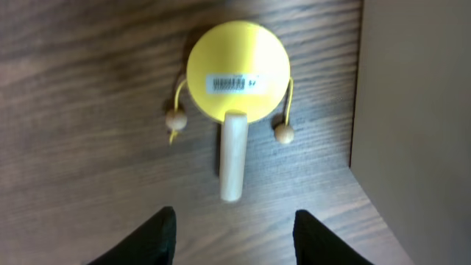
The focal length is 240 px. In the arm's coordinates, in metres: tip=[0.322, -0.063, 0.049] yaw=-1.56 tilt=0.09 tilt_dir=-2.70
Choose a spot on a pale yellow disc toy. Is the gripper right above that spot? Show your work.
Pale yellow disc toy: at (238, 69)
Going straight down, the gripper lands at: (232, 153)
Gap right in the picture ≈ 0.003 m
Gap up in the picture ≈ 0.045 m
Picture right, in the arm's axes = (cos(yaw), sin(yaw)) = (cos(-1.56), sin(-1.56)) = (0.011, -1.000)
Picture up, in the arm's axes = (-sin(yaw), cos(yaw)) = (1.000, 0.011)
Move = gap right · picture right + gap up · picture up = 0.003 · (0.011, -1.000) + 0.045 · (1.000, 0.011) = (0.045, -0.003) m
Goal = tip + move = (0.322, -0.063) + (0.045, -0.003) = (0.367, -0.066) m
Length of the move = √(0.045² + (-0.003)²) = 0.045 m
Lined up (within 0.02 m)? 0.045 ≥ 0.02, so no
